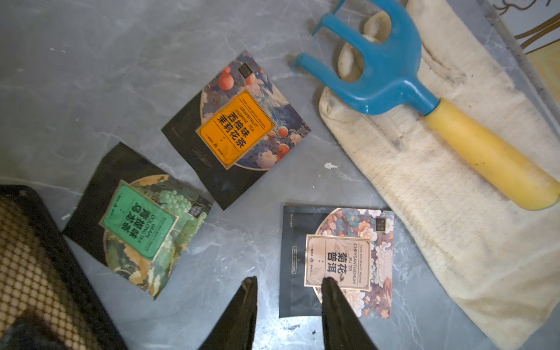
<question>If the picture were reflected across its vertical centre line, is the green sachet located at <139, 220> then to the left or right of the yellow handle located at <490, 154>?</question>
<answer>Right.</answer>
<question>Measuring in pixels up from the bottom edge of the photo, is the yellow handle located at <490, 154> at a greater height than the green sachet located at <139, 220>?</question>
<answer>Yes.</answer>
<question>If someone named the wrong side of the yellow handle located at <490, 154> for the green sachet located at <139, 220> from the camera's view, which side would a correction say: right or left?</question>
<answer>Left.</answer>
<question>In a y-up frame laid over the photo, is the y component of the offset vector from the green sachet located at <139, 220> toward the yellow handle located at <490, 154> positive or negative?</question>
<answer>Positive.</answer>
